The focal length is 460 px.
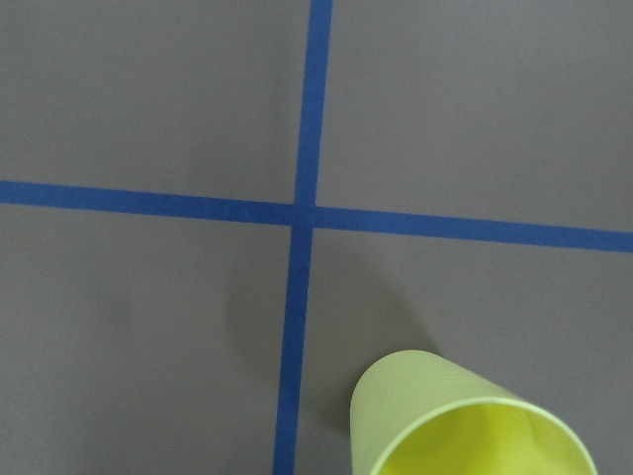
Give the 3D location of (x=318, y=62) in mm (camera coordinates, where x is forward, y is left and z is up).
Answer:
(207, -1, 80)

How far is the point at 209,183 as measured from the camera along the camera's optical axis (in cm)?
20.6

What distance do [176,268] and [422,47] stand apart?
0.150m

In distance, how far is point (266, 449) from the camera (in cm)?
21.6

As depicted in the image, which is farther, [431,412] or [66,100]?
[66,100]

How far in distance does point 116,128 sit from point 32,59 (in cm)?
4.5

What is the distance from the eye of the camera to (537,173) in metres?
0.218

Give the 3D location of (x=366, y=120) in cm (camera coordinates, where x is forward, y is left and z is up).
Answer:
(21.0, -2.3, 5.5)

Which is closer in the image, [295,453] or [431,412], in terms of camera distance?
[431,412]

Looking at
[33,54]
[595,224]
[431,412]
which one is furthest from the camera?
[595,224]

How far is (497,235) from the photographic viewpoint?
21.8 centimetres

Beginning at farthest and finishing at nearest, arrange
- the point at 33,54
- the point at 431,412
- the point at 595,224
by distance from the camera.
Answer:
the point at 595,224
the point at 33,54
the point at 431,412

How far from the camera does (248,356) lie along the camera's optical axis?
213mm

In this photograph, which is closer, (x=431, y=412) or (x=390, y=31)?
(x=431, y=412)

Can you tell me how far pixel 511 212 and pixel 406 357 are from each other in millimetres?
85

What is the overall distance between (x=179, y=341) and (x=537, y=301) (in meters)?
0.170

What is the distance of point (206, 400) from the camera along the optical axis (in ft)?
0.696

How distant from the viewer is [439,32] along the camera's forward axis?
21.0 cm

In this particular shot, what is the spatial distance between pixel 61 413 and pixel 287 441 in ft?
0.339

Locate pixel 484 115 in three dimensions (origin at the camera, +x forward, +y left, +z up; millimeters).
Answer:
(214, -78, 58)

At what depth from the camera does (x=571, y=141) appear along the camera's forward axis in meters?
0.218

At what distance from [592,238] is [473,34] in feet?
0.371

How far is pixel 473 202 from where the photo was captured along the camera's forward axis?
0.216 m
